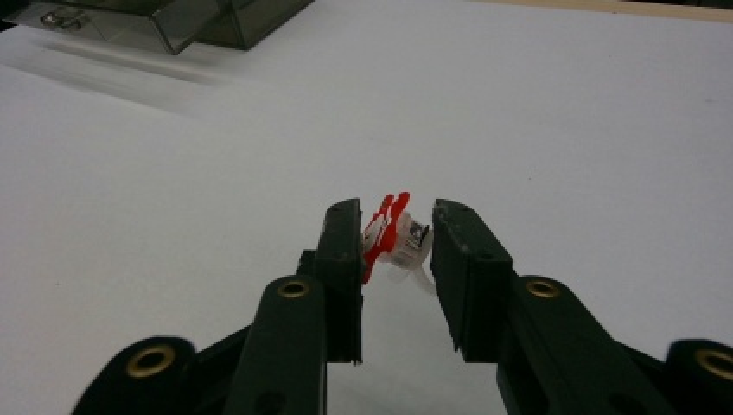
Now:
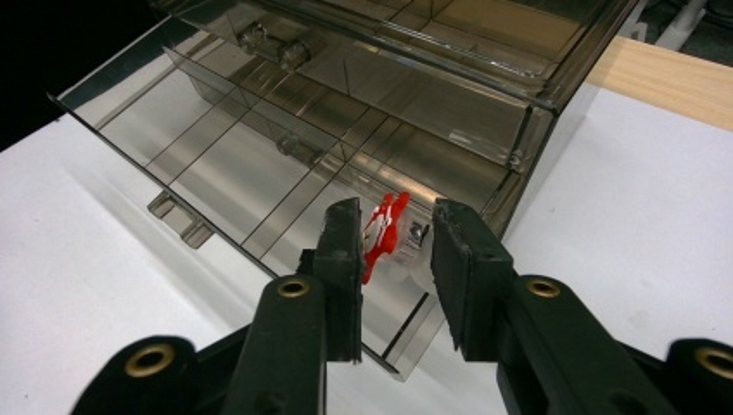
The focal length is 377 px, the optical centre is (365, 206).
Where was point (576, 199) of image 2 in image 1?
[303, 25]
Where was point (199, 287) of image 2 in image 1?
[83, 84]
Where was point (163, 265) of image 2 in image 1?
[59, 81]
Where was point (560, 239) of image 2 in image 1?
[290, 38]
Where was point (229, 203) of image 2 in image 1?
[104, 56]
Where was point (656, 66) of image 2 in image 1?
out of view
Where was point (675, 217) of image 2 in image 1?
[350, 23]
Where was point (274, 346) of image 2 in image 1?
on the gripper
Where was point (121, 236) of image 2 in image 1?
[30, 76]
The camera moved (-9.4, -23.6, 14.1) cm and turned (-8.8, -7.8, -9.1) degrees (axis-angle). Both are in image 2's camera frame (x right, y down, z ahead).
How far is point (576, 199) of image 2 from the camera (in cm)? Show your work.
Match in image 1: (303, 25)
Lens distortion: small
With the camera's turn undone = (303, 25) rotated by (8.8, 7.8, 9.1) degrees = (388, -55)
Disparity in y = -55 − 199 = -254 px
Pixels from centre = -55 − 206 = -261 px
Depth = (focal length × move down − pixels from centre × move ahead) / disparity = (377 × (-23.6) − (-261) × 14.1) / (-254) = (-8897.2 − (-3680.1)) / (-254) = -5217.1 / (-254) = 20.5 cm
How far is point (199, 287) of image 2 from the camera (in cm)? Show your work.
Match in image 1: (83, 84)
Lens distortion: small
With the camera's turn undone = (83, 84) rotated by (8.8, 7.8, 9.1) degrees = (166, -10)
Disparity in y = -10 − 287 = -297 px
Pixels from centre = -10 − 206 = -216 px
Depth = (focal length × move down − pixels from centre × move ahead) / disparity = (377 × (-23.6) − (-216) × 14.1) / (-297) = (-8897.2 − (-3045.6)) / (-297) = -5851.6 / (-297) = 19.7 cm
